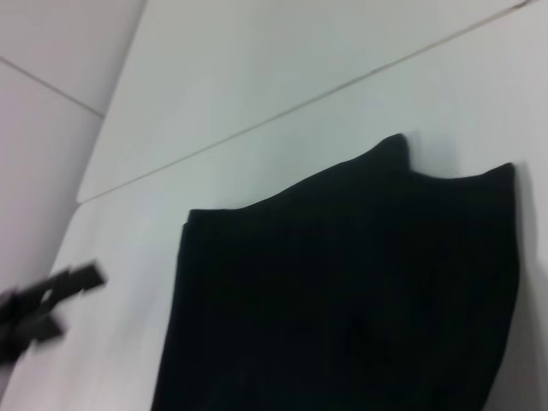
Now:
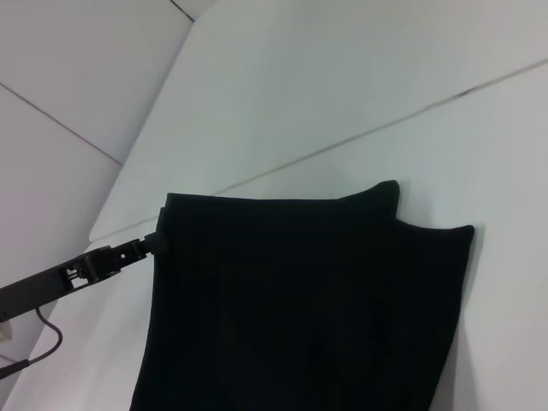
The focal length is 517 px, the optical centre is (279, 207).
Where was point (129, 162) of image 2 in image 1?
[111, 112]
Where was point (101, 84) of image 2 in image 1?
[69, 26]
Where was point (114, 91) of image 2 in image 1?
[84, 33]
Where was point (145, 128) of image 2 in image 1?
[123, 73]
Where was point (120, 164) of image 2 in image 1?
[101, 116]
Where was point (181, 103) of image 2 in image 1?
[161, 41]
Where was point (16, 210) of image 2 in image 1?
out of view
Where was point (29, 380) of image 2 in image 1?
[32, 357]
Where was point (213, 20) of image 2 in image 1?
out of view
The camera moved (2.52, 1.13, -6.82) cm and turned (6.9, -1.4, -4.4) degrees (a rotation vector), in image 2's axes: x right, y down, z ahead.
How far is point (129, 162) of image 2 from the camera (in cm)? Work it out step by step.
Match in image 1: (111, 112)
Lens distortion: small
Without the rotation = (111, 112) rotated by (-6.9, 1.4, 4.4) degrees = (133, 164)
Shift in x = 133 - 129 = 4 px, too small to triangulate
Depth by eye ~ 97.2 cm
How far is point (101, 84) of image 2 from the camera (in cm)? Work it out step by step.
Match in image 1: (69, 26)
Lens distortion: small
Without the rotation = (69, 26) rotated by (-6.9, 1.4, 4.4) degrees = (102, 80)
Shift in y = 80 - 84 = -4 px, too small to triangulate
Depth by eye ~ 101.3 cm
